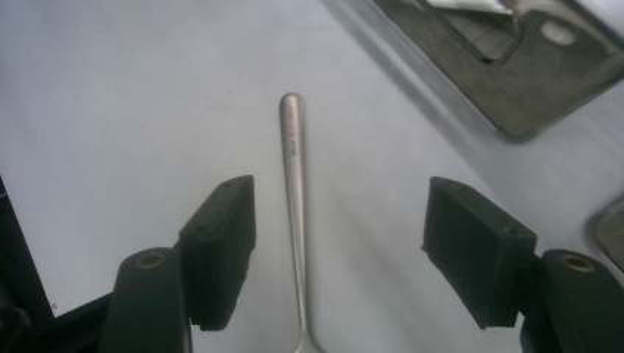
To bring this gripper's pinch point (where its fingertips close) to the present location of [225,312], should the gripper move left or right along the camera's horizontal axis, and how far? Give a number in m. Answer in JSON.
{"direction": "left", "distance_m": 0.028}

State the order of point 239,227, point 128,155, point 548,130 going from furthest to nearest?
point 128,155 > point 548,130 > point 239,227

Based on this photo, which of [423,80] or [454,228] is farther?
[423,80]

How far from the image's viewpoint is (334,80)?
185 millimetres

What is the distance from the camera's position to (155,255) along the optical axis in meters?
0.068

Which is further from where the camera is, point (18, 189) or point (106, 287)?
point (18, 189)

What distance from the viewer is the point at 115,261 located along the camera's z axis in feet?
0.566

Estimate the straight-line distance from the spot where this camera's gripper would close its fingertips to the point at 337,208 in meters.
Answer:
0.056

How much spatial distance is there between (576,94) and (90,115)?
0.248m

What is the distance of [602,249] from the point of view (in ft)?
0.479

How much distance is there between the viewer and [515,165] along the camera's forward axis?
0.162 metres

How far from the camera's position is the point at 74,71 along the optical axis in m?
0.207

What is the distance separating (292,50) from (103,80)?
122 mm

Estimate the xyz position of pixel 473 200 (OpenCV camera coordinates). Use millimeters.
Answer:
(42, 6, 83)

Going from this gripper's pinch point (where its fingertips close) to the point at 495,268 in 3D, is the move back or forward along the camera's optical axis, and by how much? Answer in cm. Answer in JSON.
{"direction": "back", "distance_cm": 4.3}

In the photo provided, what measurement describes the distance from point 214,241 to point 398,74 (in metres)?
0.152

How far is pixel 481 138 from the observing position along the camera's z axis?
0.167m

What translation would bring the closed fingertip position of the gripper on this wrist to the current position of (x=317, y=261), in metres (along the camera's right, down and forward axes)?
(-0.006, 0.036, 0.049)

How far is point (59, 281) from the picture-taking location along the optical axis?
0.173 metres

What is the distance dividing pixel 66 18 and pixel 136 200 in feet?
0.479

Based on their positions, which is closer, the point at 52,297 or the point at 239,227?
the point at 239,227

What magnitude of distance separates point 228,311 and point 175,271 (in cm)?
1.9

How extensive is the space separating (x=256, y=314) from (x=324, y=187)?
0.072 metres

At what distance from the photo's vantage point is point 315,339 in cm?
15.3

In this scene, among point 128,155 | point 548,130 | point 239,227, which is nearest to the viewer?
point 239,227

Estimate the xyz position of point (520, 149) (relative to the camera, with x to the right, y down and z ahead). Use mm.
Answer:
(108, -14, 164)

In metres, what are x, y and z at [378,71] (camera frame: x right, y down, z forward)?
(0.039, -0.060, 0.183)
